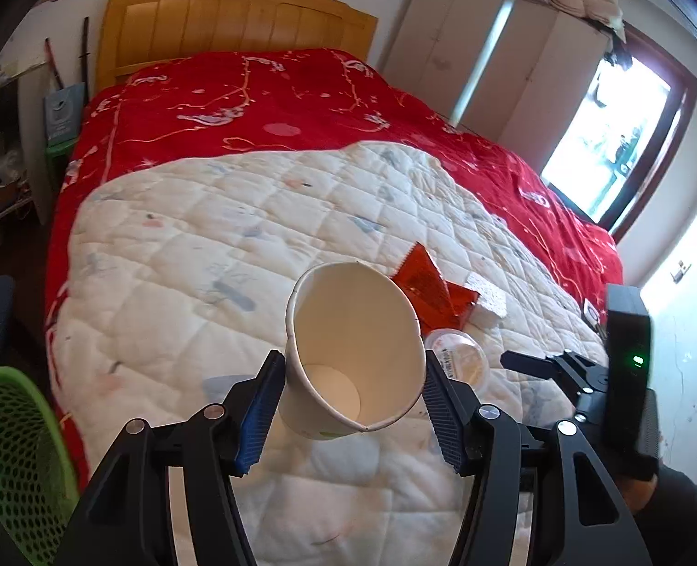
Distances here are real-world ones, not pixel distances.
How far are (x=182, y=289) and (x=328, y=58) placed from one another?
1.622 metres

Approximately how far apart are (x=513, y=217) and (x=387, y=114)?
0.746 metres

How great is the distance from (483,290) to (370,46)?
2.142 m

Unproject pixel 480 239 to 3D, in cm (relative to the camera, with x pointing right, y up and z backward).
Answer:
(24.0, 7.9, -47.5)

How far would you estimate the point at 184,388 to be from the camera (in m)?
0.158

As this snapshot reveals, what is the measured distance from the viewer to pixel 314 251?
12.27 inches

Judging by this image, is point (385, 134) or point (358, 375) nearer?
point (358, 375)

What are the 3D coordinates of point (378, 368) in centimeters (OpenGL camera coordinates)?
(1.4, -4.0, -12.9)

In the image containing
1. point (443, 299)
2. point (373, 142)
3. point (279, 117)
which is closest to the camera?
point (443, 299)

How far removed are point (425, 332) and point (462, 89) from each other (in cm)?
201.5

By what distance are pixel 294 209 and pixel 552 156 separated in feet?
5.852

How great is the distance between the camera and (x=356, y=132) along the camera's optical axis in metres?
0.709

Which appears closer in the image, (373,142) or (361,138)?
(373,142)

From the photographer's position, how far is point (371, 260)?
1.083 feet

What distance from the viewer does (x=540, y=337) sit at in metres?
0.330

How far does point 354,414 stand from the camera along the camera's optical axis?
12.7 centimetres

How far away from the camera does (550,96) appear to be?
1.098 m

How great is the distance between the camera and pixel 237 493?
0.402ft

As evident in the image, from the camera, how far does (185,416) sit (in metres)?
0.145

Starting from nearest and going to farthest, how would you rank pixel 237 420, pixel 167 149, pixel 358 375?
pixel 237 420
pixel 358 375
pixel 167 149

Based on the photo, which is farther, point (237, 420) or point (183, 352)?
point (183, 352)

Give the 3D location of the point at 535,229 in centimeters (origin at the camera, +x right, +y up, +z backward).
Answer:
(50.7, 14.7, -64.3)

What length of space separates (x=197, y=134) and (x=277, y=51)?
131.5cm
